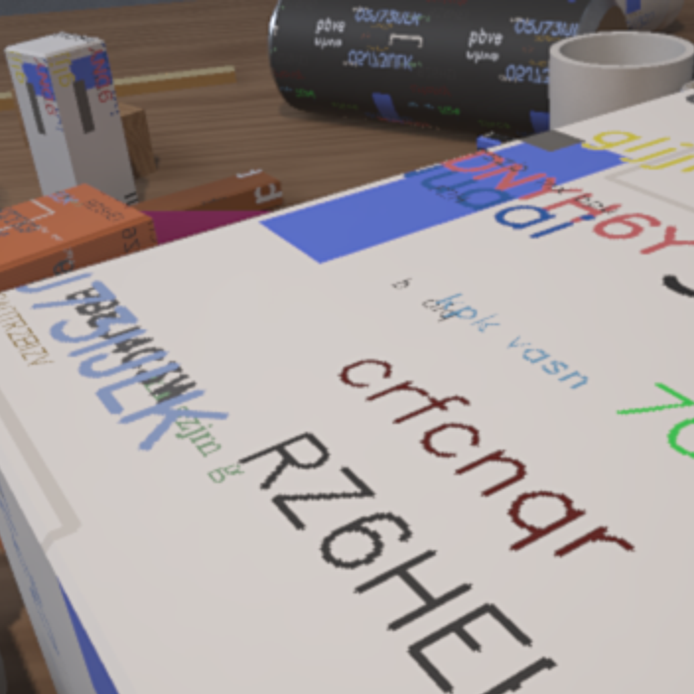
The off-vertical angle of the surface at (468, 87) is 5°.
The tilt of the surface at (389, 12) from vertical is 49°.
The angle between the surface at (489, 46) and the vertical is 28°.
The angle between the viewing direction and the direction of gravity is 60°.
